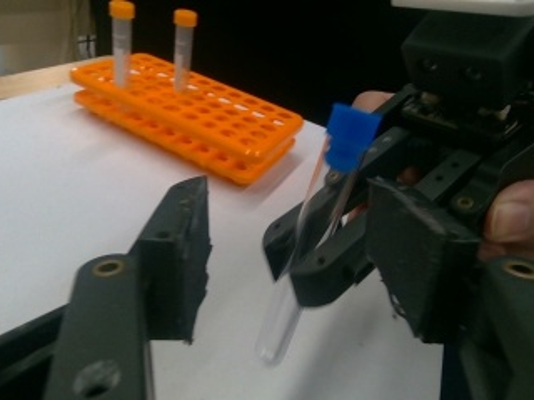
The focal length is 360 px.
1. Would a person carrying the orange tube rack at (214, 124) over to the blue-capped tube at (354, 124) have to move it toward the right or the left side of the photo?
right
2. Relative to the orange cap at (189, 19), is the blue-capped tube on the left or the right in the image?
right
3. For the orange tube rack at (214, 124) to reach the blue-capped tube, which depth direction relative to the camera is needed: farther or closer?
closer
4. In image coordinates, must the orange cap at (189, 19) move up or down to reach the blue-capped tube?
down
